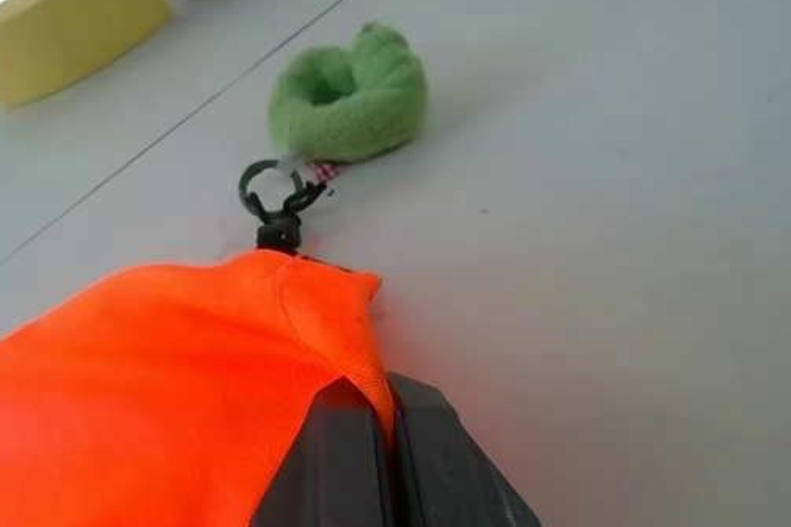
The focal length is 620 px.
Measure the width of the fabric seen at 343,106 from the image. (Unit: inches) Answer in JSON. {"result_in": 2.3}
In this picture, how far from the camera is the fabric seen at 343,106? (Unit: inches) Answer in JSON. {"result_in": 8.3}
